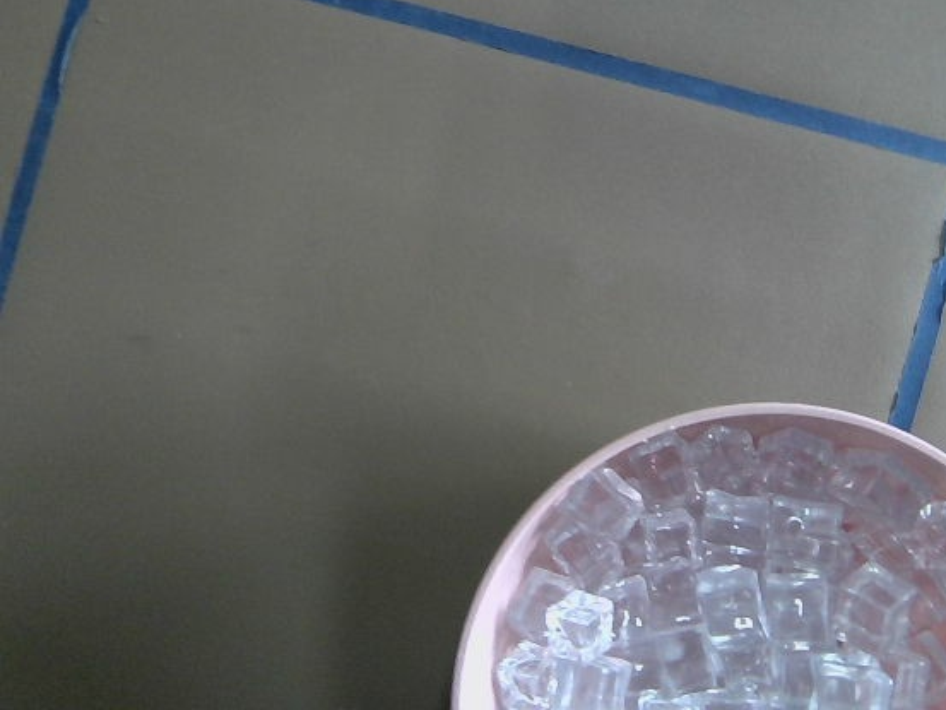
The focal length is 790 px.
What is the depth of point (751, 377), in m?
0.347
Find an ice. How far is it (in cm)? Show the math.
Location: (579, 620)
Endpoints: (546, 624), (611, 624)
Span in pixels = 611 - 546 = 65 px
Real span ≈ 2.4 cm
Distance from the camera = focal length * real span / span in pixels = 790 * 2.4 / 65 = 29.2 cm
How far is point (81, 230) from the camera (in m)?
0.359
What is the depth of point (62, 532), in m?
0.361
